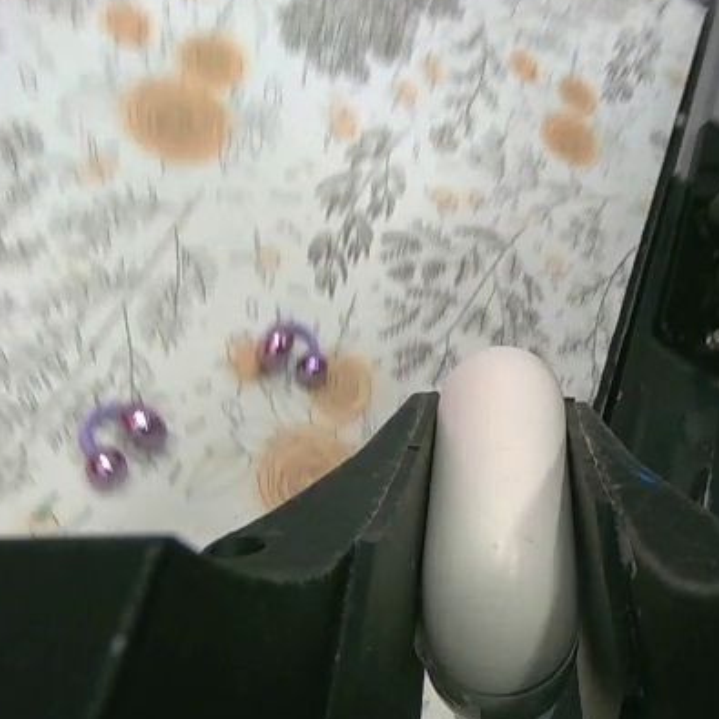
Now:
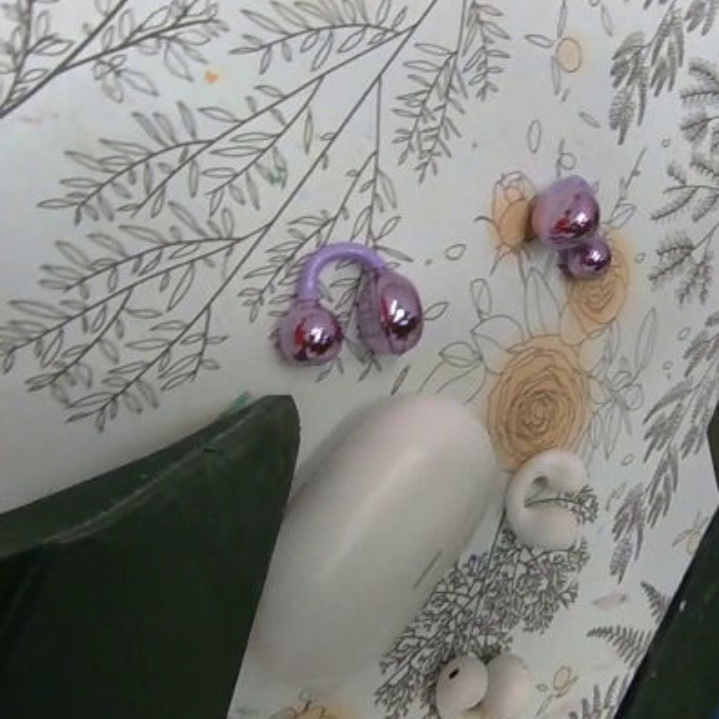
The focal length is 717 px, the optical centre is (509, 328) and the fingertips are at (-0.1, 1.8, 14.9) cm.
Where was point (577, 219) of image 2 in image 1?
[274, 343]
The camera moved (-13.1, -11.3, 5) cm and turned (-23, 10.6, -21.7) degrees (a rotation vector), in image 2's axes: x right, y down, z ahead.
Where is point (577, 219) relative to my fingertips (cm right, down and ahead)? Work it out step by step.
In image 1: (274, 343)
Lens distortion: small
Corrected for the turn = (274, 343) rotated by (23, -10.6, 21.7) degrees = (156, -104)
Disparity in x = 156 - 577 = -421 px
Pixels from centre = 156 - 509 = -353 px
Depth = (focal length * move right - pixels from centre * move ahead) / disparity = (717 * (-13.1) - (-353) * 5) / (-421) = (-9392.7 - (-1765)) / (-421) = -7627.7 / (-421) = 18.1 cm
Right of the camera = (x - centre x) * depth / focal length = (577 - 509) * 18.1 / 717 = 1.7 cm
Down from the camera = (y - centre y) * depth / focal length = (219 - 328) * 18.1 / 717 = -2.8 cm
From the fingertips = (right, down, depth) - fingertips = (1.7, -2.8, 18.1) - (-0.1, 1.8, 14.9) = (1.8, -4.6, 3.2) cm
Between the fingers? no
